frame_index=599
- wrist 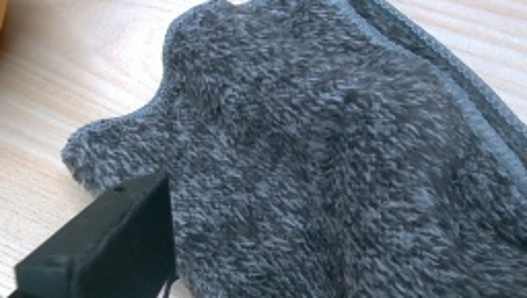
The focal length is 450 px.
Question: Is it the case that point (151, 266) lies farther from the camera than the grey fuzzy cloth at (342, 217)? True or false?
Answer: false

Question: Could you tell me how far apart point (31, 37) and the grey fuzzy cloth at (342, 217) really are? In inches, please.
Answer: 6.4

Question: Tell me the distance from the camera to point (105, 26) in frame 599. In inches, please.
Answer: 8.2

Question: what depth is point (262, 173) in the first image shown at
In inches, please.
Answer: 5.9

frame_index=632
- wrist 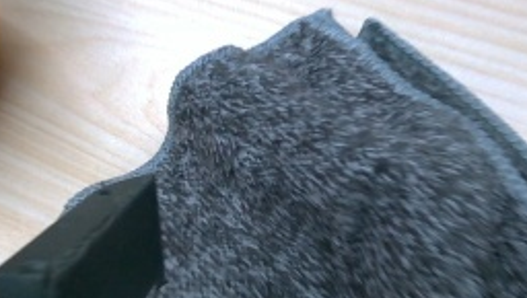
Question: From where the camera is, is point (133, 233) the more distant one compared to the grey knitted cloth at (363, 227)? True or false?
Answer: false

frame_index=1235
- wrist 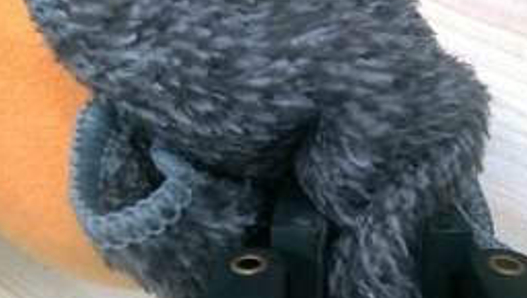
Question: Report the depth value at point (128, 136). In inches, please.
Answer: 3.4

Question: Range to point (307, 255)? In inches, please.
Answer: 3.0

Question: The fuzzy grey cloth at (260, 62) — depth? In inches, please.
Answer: 2.8

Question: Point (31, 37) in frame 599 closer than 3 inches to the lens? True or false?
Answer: false

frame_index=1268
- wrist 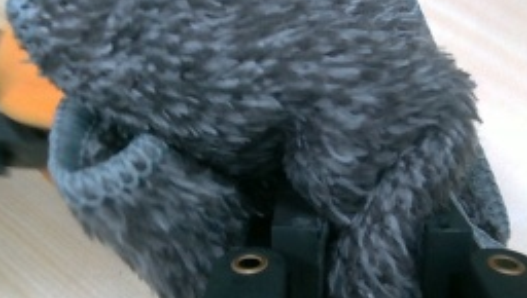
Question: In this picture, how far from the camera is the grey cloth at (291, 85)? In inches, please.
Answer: 3.0

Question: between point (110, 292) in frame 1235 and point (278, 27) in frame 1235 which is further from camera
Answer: point (110, 292) in frame 1235

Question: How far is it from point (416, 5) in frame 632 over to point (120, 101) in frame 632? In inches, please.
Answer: 5.1

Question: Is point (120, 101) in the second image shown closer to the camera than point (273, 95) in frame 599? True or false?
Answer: false

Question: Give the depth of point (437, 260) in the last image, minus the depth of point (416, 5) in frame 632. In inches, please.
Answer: -4.6

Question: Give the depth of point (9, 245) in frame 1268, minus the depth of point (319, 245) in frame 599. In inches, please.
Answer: 2.9

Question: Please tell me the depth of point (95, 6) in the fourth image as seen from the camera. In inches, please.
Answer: 3.0

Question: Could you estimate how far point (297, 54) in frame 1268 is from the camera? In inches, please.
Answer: 3.0

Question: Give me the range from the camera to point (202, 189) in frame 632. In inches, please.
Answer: 5.8

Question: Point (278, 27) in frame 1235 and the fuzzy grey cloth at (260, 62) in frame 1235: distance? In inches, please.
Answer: 0.3

